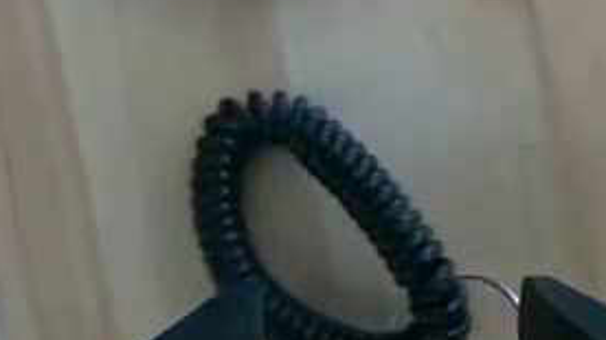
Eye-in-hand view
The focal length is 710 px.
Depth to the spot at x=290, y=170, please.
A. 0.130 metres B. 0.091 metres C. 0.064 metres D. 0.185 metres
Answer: A
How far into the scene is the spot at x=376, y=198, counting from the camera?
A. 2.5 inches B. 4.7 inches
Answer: B
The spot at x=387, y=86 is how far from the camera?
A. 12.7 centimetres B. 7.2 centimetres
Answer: A
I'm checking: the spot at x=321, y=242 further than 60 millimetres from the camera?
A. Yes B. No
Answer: A
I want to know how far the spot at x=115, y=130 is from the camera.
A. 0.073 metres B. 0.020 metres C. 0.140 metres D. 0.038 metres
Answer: C
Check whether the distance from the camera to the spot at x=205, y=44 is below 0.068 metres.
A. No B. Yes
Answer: A
